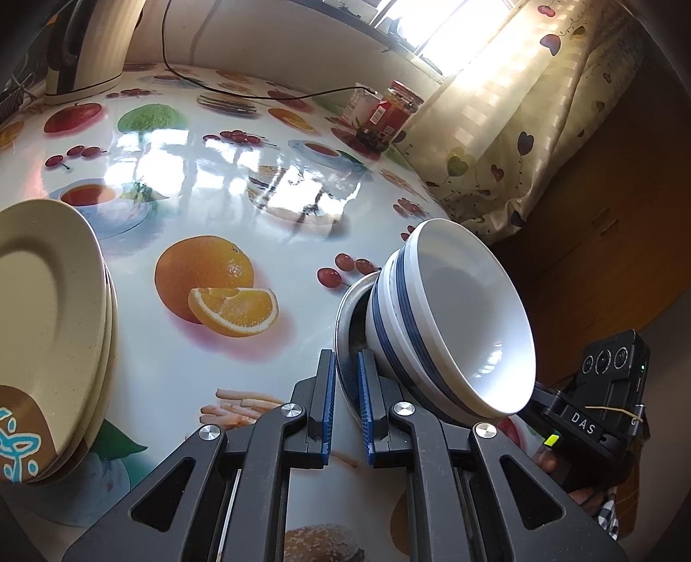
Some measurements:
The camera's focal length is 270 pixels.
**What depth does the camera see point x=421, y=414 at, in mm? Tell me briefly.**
Approximately 74 millimeters.

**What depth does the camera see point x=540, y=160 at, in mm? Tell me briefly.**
Approximately 428 millimeters.

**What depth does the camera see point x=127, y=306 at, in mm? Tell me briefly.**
Approximately 109 millimeters.

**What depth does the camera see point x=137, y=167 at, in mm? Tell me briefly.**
Approximately 153 millimeters.

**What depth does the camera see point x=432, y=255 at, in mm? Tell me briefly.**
Approximately 144 millimeters.

